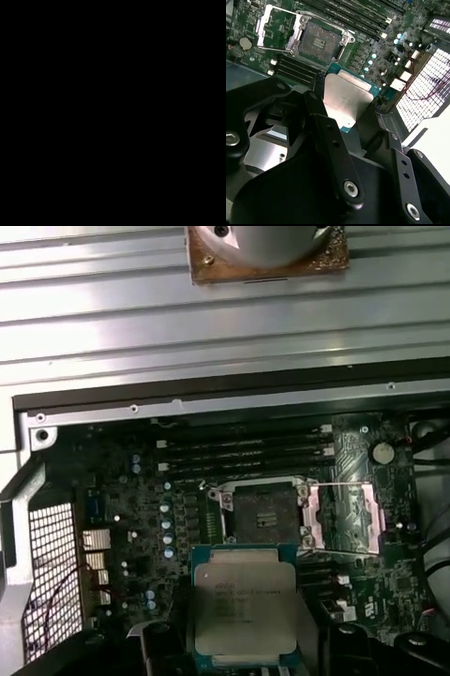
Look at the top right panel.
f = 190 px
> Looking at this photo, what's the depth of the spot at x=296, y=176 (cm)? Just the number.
6.5
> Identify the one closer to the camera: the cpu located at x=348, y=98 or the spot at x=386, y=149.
spot at x=386, y=149
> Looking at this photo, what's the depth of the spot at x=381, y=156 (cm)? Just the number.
10.6
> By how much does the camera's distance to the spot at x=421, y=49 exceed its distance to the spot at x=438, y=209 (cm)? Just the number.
22.4
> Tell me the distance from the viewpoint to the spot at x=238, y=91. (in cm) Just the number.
8.3
